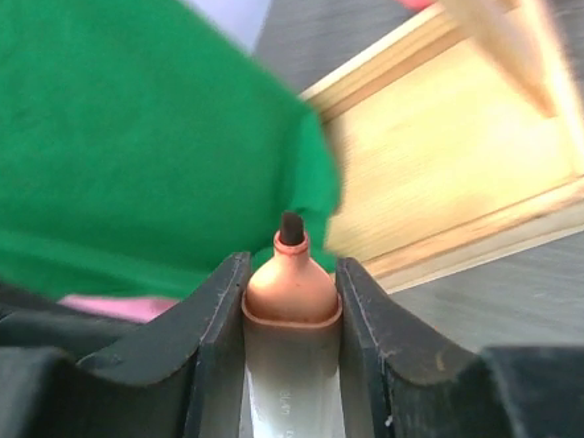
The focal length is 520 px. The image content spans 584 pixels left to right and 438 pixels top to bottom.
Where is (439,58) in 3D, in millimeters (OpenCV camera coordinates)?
(146, -159, 508)

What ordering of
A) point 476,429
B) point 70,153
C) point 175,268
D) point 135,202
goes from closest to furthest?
point 476,429 → point 70,153 → point 135,202 → point 175,268

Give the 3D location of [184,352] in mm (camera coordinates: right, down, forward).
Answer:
(-16, 20, 79)

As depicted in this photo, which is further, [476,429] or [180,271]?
[180,271]

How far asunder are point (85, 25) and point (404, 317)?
0.375 m

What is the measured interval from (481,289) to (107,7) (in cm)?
36.7

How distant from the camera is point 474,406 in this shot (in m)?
0.039

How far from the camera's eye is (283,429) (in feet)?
0.476

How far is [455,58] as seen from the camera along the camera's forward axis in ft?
1.620

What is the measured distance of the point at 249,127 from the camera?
19.76 inches

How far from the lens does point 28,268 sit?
369 mm

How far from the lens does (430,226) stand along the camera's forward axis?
46.0 cm

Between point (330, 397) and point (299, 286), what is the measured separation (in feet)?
0.140

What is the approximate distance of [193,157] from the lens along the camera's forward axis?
18.14 inches

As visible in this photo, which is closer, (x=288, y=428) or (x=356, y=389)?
(x=356, y=389)

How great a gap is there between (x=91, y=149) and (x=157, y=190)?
0.214 ft

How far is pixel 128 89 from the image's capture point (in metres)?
0.412

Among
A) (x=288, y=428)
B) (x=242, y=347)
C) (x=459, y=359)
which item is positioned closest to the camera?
(x=459, y=359)

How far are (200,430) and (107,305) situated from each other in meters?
0.485

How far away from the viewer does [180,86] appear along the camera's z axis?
17.50 inches

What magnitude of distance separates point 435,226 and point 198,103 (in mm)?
236

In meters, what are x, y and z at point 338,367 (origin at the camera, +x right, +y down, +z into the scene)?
(0.011, 0.035, 0.123)
